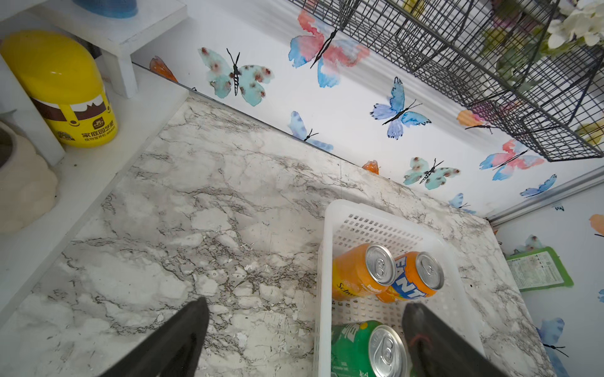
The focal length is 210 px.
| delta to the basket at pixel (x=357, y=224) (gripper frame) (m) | right by 0.091, then down by 0.123, then forward by 0.240 |
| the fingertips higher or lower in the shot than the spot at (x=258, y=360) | higher |
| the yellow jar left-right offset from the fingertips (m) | left by 0.270 |
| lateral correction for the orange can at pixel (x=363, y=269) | right |
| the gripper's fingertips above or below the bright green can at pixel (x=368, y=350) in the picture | above |
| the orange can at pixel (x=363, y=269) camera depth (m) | 0.278 |
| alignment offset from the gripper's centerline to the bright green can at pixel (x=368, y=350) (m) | right by 0.068, then down by 0.156 |
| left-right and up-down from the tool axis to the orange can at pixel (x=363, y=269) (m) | right by 0.077, then down by 0.122 |
